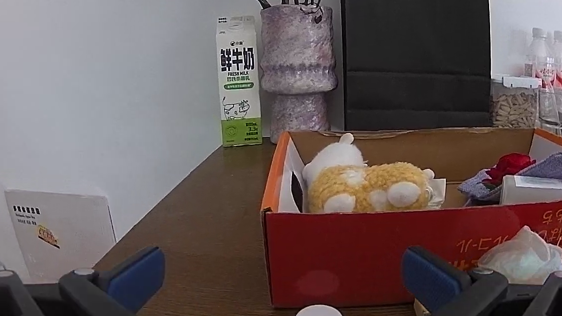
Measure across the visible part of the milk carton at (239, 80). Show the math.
Physical size: about 6.8 cm
Edge pixels: (219, 82), (258, 80)
Size in the image = sqrt((258 - 219)^2 + (82 - 80)^2) = 39 px
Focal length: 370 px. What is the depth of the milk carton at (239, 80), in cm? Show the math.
Distance from the camera = focal length * physical size / size in the image = 370 * 6.8 / 39 = 64.5 cm
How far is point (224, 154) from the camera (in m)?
0.61
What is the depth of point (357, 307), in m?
0.22
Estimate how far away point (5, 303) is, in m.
0.07
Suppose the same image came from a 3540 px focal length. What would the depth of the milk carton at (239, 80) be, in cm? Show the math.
Distance from the camera = focal length * physical size / size in the image = 3540 * 6.8 / 39 = 617.2 cm
